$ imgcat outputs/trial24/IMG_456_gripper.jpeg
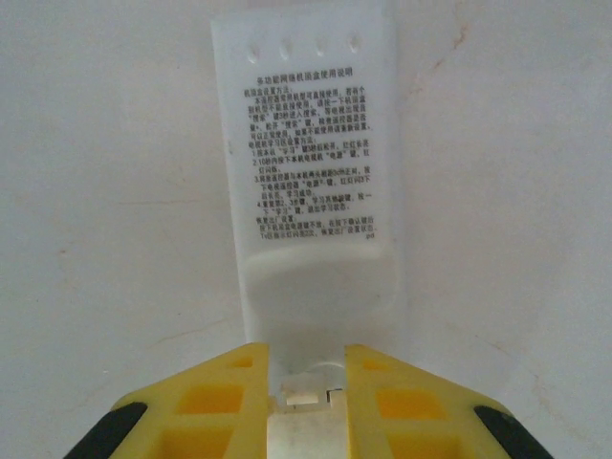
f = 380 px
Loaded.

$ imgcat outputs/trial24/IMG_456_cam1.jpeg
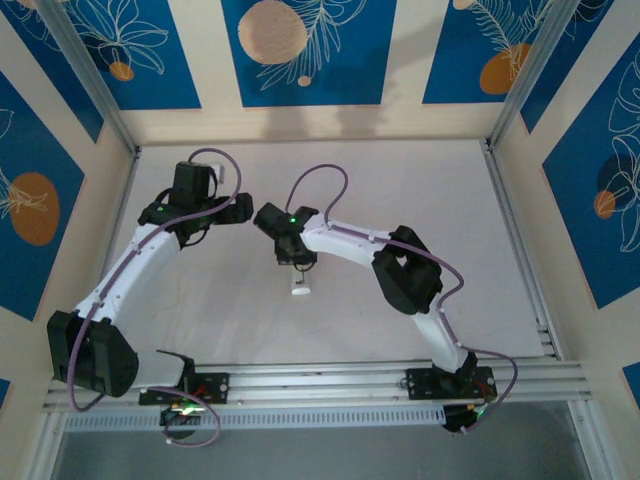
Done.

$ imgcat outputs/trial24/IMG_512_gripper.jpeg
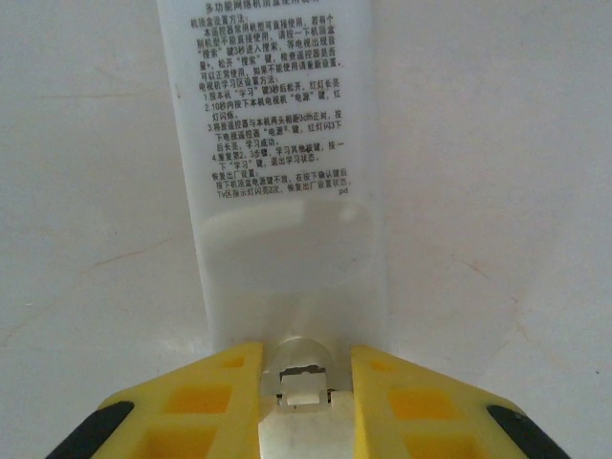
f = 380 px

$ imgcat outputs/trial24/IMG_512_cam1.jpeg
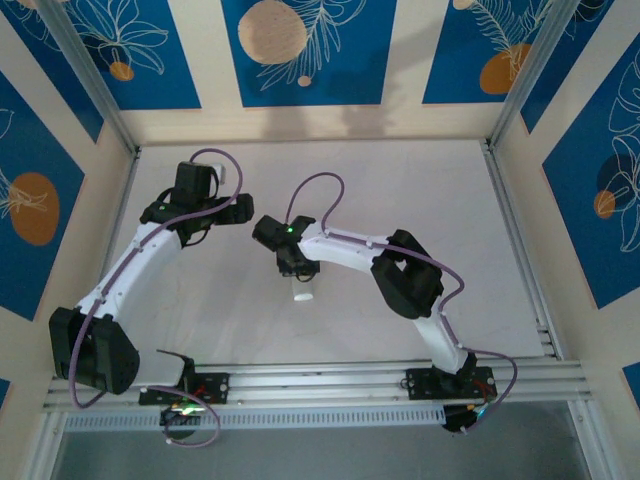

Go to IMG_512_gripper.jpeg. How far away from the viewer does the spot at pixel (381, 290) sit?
About 9.5 centimetres from the camera.

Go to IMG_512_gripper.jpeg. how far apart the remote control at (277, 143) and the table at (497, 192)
About 6.7 centimetres.

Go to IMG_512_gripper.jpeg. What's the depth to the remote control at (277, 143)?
Roughly 8.4 centimetres.

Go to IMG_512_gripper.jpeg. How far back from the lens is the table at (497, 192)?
About 10.8 centimetres.

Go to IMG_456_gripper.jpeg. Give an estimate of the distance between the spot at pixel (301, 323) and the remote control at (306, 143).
I get 4.9 centimetres.

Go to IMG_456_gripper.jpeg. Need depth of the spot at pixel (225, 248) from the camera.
12.3 centimetres from the camera.

